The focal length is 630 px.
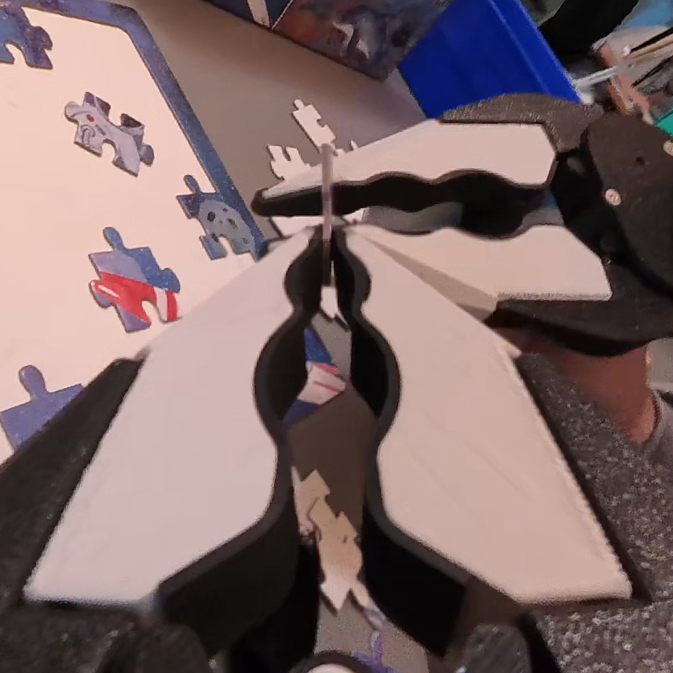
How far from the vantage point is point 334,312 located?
31.7 cm

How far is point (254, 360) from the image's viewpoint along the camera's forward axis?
0.094m

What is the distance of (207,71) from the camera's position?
333 millimetres

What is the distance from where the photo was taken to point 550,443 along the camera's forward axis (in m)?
0.081

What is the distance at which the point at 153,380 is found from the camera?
9.1cm

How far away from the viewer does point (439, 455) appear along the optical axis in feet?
0.263

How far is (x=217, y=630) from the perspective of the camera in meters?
0.073

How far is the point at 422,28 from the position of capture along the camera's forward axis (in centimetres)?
50.1
